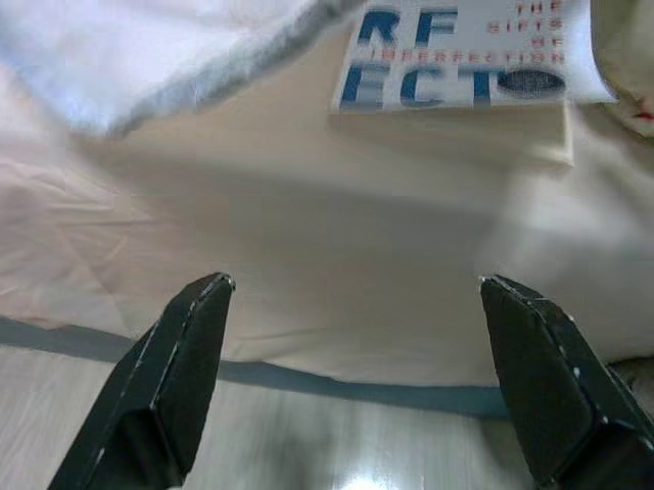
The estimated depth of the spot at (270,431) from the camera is 53.8 cm.
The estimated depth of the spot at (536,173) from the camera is 21.0 cm.
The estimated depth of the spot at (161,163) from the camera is 22.5 cm.
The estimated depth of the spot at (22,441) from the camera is 53.0 cm.
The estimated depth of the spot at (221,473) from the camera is 51.1 cm.
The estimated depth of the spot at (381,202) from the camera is 22.7 cm.
